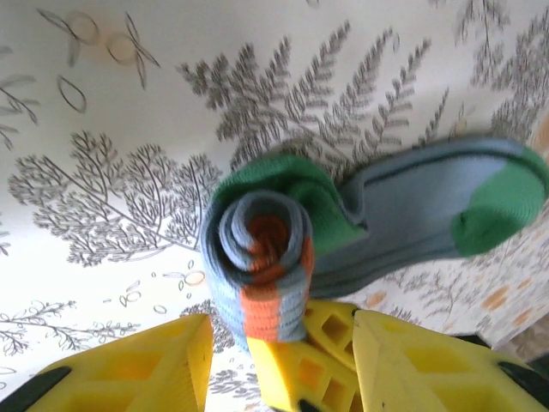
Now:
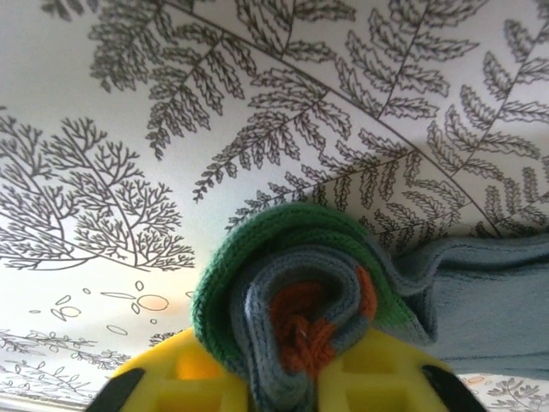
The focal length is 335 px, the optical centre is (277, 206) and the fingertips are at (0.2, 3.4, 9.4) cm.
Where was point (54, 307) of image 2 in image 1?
[123, 293]
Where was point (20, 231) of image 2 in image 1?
[132, 230]
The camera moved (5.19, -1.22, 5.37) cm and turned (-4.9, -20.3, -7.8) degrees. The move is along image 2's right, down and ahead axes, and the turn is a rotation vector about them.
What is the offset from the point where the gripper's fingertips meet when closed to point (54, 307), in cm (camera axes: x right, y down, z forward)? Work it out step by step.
In image 1: (123, 293)
Lens distortion: small
Without the rotation = (123, 293) rotated by (4.9, 20.3, 7.8) degrees = (245, 245)
Disparity in x = 245 − 54 = 191 px
Pixels from centre = 245 − 277 = -32 px
Depth = (focal length × move right − pixels from centre × move ahead) / disparity = (335 × 5.19 − (-32) × 5.37) / 191 = (1738.65 − (-171.84)) / 191 = 1910.49 / 191 = 10.0 cm
Right of the camera = (x − centre x) × depth / focal length = (54 − 277) × 10.0 / 335 = -6.7 cm
Down from the camera = (y − centre y) × depth / focal length = (307 − 206) × 10.0 / 335 = 3.0 cm
Offset = (right, down, depth) − fingertips = (-6.7, 3.0, 10.0) − (0.2, 3.4, 9.4) = (-6.9, -0.4, 0.6) cm
If I closed now, would that point be between the fingertips? no
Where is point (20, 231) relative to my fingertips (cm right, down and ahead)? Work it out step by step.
In image 1: (132, 230)
Lens distortion: small
Without the rotation = (132, 230) rotated by (4.9, 20.3, 7.8) degrees = (259, 190)
Disparity in x = 259 − 20 = 239 px
Pixels from centre = 259 − 277 = -18 px
Depth = (focal length × move right − pixels from centre × move ahead) / disparity = (335 × 5.19 − (-18) × 5.37) / 239 = (1738.65 − (-96.66)) / 239 = 1835.31 / 239 = 7.7 cm
Right of the camera = (x − centre x) × depth / focal length = (20 − 277) × 7.7 / 335 = -5.9 cm
Down from the camera = (y − centre y) × depth / focal length = (231 − 206) × 7.7 / 335 = 0.6 cm
Offset = (right, down, depth) − fingertips = (-5.9, 0.6, 7.7) − (0.2, 3.4, 9.4) = (-6.1, -2.8, -1.7) cm
If I closed now, would that point be between the fingertips? no
